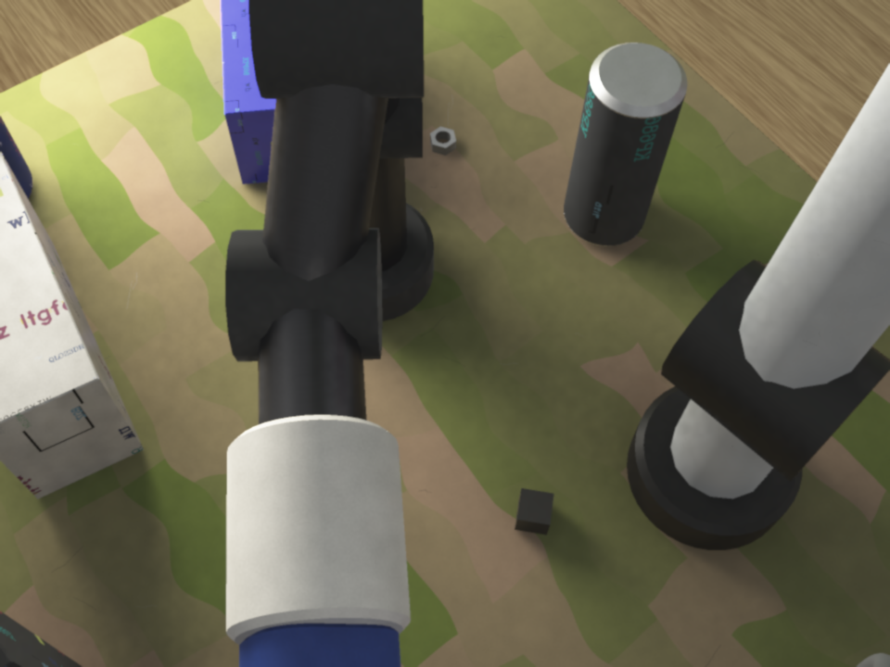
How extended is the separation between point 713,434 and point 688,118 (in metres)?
0.30

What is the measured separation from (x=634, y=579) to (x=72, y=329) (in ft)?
1.07

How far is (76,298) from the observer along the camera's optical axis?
2.109 feet

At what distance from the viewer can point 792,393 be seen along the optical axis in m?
0.45

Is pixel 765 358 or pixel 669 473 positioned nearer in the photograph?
pixel 765 358

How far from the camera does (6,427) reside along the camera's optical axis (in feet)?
1.70

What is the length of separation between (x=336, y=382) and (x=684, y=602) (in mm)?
257

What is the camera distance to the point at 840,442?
2.019 ft

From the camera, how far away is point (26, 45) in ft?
5.82

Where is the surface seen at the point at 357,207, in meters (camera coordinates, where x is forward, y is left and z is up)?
(0.429, 0.036, 0.051)

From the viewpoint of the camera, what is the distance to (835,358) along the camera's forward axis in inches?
16.86

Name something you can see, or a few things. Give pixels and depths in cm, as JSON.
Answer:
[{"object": "can", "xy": [622, 141], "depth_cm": 58.1}, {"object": "nut", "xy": [439, 135], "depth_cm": 71.2}]

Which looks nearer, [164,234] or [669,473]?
[669,473]

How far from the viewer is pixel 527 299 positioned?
658mm

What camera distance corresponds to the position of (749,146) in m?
0.72

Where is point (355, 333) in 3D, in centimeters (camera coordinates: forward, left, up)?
(44.3, 3.8, 0.0)

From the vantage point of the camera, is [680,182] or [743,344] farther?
[680,182]

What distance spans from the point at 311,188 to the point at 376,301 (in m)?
0.05
